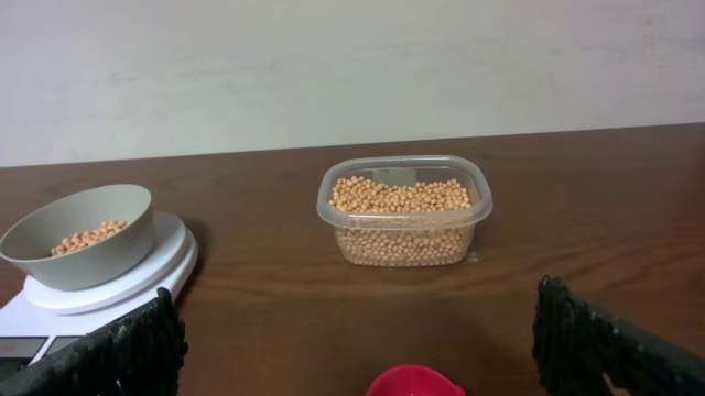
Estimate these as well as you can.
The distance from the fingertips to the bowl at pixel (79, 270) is 29.0 cm.
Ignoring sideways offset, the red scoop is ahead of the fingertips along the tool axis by 8.0 cm.
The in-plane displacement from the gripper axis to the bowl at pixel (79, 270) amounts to 21.8 cm to the left and 10.2 cm down.
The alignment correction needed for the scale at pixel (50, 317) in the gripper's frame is 25.9 cm to the left and 15.1 cm down.
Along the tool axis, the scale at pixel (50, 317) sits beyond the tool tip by 16.0 cm.
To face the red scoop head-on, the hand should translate 3.7 cm to the right and 12.2 cm down.
